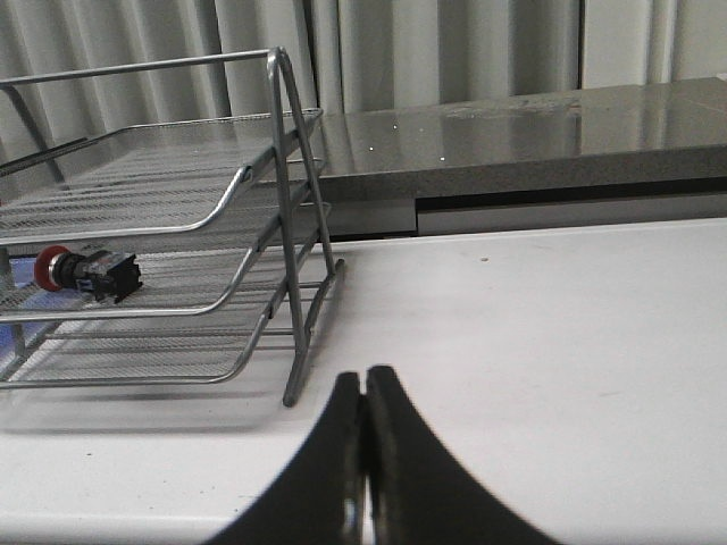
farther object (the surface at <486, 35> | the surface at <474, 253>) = surface at <486, 35>
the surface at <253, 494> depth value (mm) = 369
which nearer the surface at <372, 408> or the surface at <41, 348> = surface at <372, 408>
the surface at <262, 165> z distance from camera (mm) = 436
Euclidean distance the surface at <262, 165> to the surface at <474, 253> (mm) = 337
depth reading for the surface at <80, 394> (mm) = 501
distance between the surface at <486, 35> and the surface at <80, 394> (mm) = 1127
